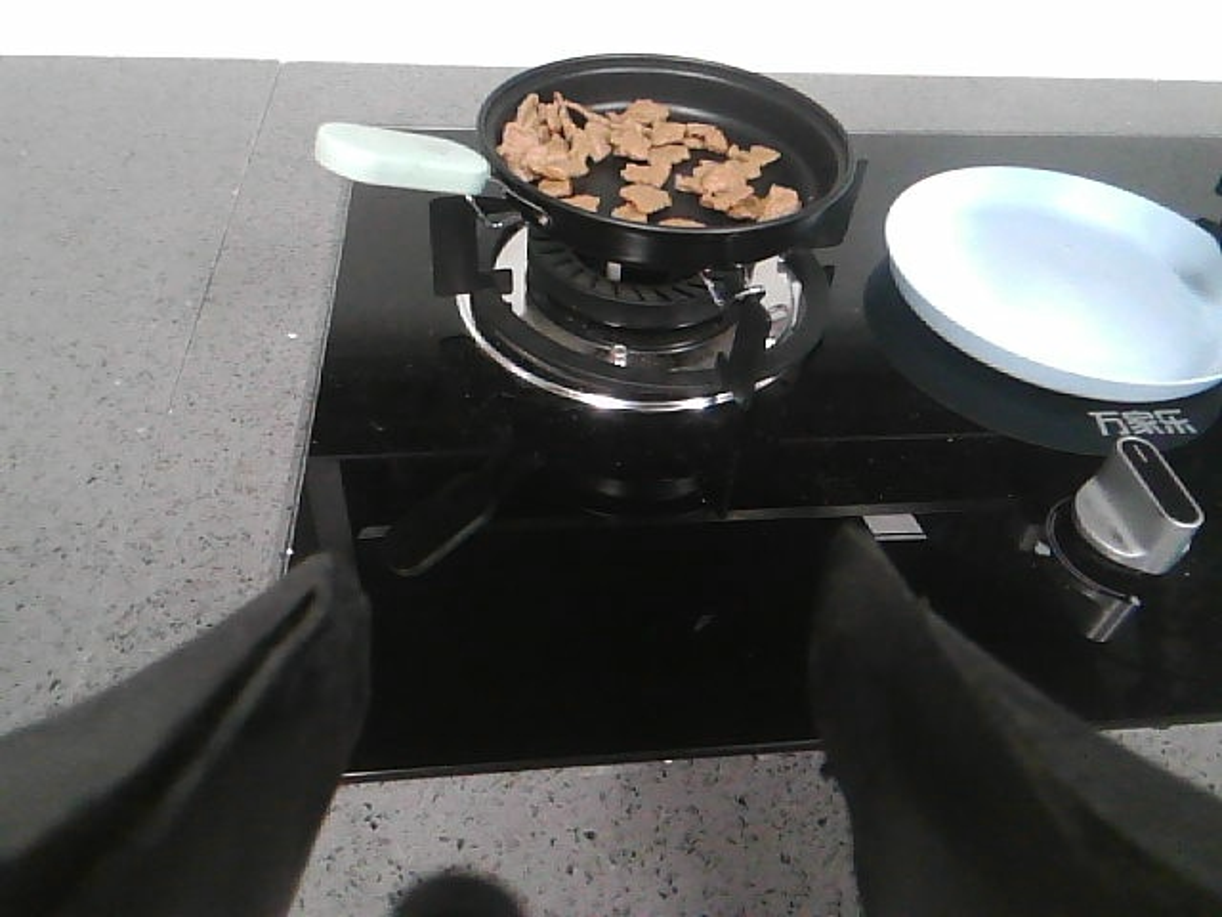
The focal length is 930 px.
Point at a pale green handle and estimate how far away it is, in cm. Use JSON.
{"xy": [363, 153], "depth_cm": 31.9}
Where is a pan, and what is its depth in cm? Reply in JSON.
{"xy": [757, 109], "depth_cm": 45.9}
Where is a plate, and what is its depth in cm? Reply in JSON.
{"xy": [1066, 281], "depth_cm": 48.8}
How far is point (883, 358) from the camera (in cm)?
44.6
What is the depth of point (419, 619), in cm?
32.6
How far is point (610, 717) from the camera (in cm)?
30.4
